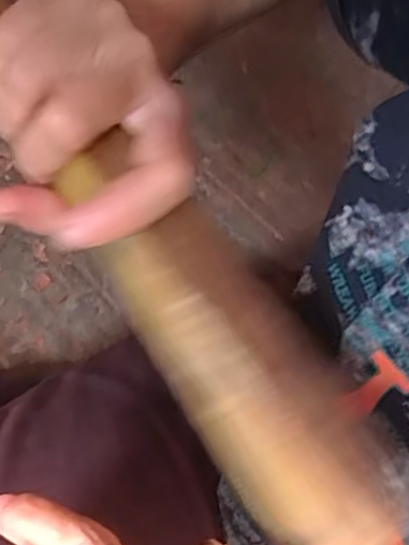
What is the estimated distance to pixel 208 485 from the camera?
0.997ft

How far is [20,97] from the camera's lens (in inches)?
8.68

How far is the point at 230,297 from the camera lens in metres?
0.220

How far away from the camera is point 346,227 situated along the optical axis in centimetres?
28.4

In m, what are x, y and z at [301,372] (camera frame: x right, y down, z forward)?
(0.030, 0.032, 0.215)

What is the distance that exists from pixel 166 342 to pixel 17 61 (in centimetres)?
10.5

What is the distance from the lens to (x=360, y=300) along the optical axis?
0.906ft

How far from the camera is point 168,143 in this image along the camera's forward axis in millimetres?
223

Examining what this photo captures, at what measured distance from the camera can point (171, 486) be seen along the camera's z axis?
11.69 inches

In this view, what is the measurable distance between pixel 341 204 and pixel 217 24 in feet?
0.420

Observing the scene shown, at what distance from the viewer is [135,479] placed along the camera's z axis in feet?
0.958

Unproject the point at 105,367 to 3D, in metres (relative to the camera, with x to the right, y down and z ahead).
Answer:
(-0.051, 0.049, 0.343)

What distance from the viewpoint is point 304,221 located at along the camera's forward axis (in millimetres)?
639

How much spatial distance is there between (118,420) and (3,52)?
0.168 metres

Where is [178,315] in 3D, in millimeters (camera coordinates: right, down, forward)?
(-8, 14, 214)
